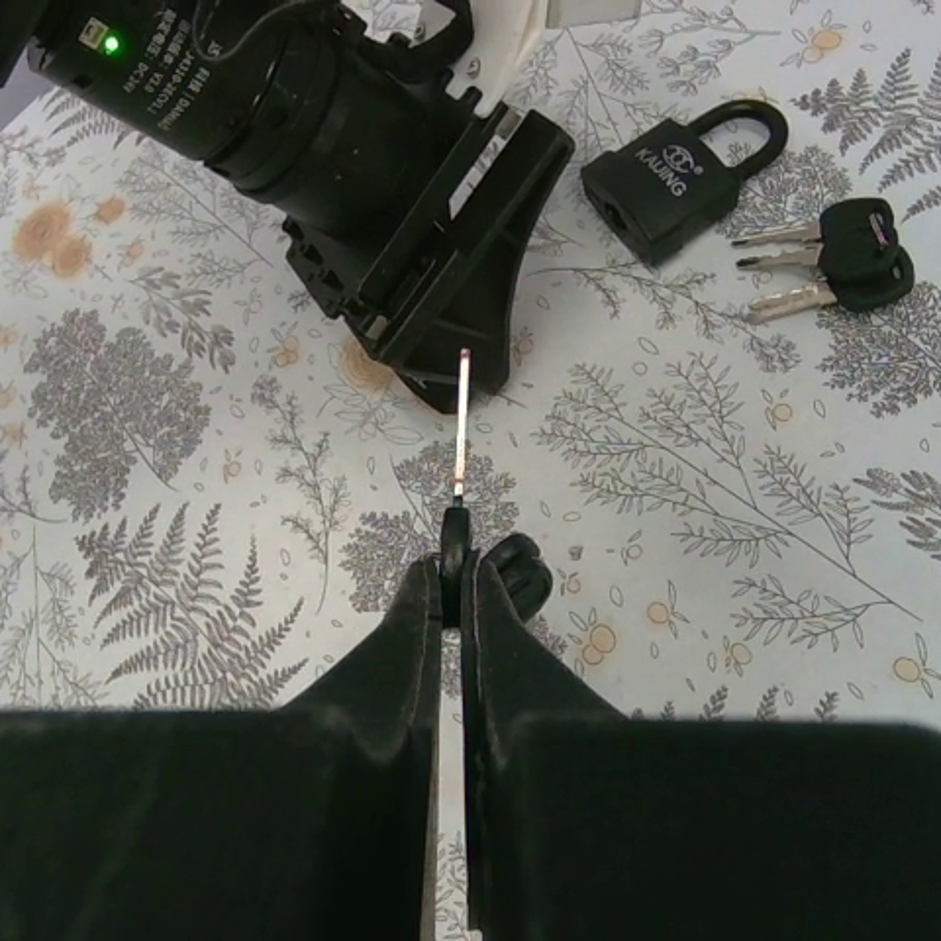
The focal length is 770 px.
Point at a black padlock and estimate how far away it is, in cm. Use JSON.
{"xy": [661, 191], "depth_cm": 33.4}
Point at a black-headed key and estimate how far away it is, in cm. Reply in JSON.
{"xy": [857, 295], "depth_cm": 30.6}
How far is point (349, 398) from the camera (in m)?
0.382
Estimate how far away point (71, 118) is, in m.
0.532
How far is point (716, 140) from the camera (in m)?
0.363
